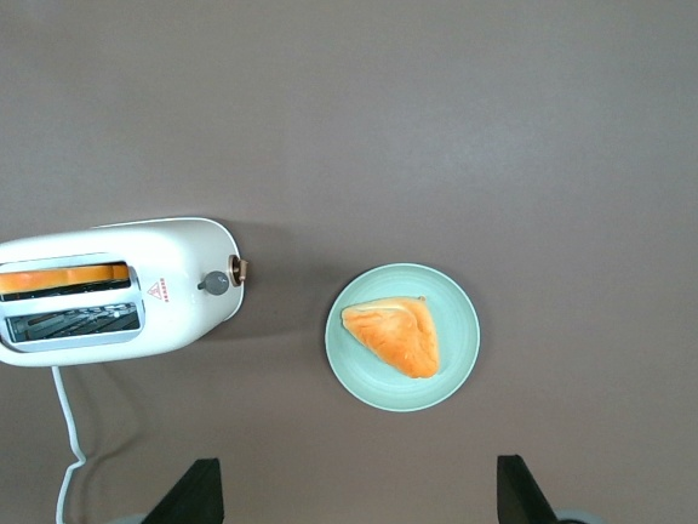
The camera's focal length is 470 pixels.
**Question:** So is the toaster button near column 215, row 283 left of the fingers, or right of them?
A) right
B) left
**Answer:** B

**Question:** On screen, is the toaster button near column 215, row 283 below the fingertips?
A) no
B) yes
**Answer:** A

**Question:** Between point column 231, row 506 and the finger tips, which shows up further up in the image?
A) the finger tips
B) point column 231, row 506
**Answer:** A

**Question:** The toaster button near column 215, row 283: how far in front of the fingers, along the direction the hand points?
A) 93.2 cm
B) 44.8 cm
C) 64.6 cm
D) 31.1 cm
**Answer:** D

